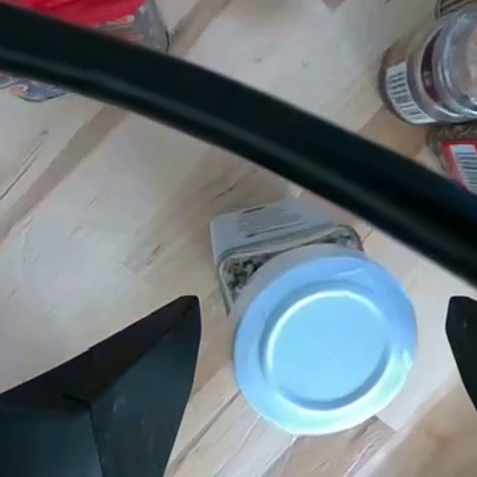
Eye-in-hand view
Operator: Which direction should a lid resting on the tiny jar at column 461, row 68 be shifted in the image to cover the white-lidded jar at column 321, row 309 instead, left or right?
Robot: Left.
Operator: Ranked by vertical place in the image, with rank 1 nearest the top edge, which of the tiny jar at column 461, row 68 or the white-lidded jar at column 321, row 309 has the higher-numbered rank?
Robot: The white-lidded jar.
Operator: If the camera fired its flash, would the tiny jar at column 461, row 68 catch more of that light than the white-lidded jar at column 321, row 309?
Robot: No.
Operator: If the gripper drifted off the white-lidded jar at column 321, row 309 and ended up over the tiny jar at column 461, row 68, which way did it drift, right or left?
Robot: Right.
